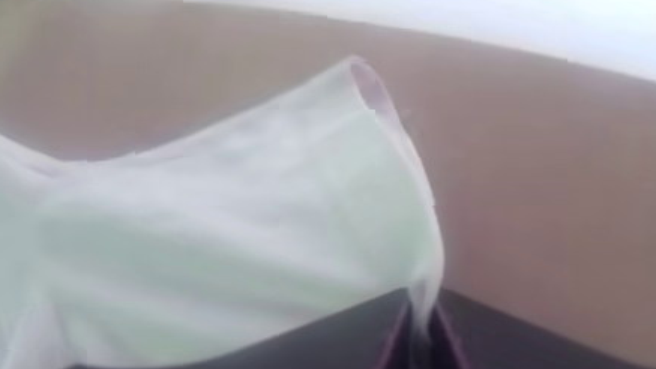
sensor-to-spot at pixel 104,153 distance ... 29.8 centimeters.
the spot at pixel 177,104 depth value ... 27.7 centimeters.
the spot at pixel 628,53 vs the spot at pixel 165,21 farther ... The spot at pixel 628,53.
the spot at pixel 518,189 camera range ... 17.4 centimeters.
which farther the spot at pixel 284,17 vs the spot at pixel 84,57 ... The spot at pixel 84,57.
range the spot at pixel 177,104 to the spot at pixel 628,53 ... 44.3 centimeters.
